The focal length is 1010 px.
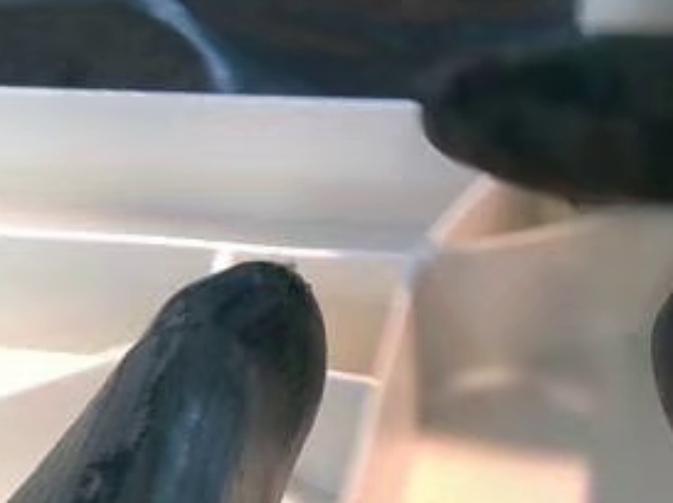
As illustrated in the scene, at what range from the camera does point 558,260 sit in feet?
0.533

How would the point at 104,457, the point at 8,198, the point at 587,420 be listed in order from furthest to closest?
1. the point at 8,198
2. the point at 587,420
3. the point at 104,457

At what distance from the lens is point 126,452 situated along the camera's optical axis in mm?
69

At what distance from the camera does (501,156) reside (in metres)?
0.146

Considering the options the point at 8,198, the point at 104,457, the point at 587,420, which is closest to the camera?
the point at 104,457

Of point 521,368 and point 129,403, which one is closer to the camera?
point 129,403

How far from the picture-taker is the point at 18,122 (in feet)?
0.683

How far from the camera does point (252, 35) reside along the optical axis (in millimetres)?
279

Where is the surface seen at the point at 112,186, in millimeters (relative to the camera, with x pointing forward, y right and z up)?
(210, -46, 13)

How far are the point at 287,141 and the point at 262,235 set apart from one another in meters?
0.020

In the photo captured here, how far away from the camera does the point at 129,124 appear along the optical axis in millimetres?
204

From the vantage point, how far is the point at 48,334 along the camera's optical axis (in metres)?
0.182

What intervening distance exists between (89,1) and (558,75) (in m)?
0.205

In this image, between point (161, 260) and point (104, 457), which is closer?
point (104, 457)

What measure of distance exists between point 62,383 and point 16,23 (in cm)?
17.8

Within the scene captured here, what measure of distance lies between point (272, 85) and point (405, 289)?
11.1 centimetres

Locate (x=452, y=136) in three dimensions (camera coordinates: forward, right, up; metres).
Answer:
(0.148, 0.017, 0.017)

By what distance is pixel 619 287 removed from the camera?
0.166 m

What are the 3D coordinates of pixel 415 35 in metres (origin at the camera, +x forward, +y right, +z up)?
(0.267, 0.021, 0.058)

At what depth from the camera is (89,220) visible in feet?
0.695

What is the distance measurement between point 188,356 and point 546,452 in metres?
0.095
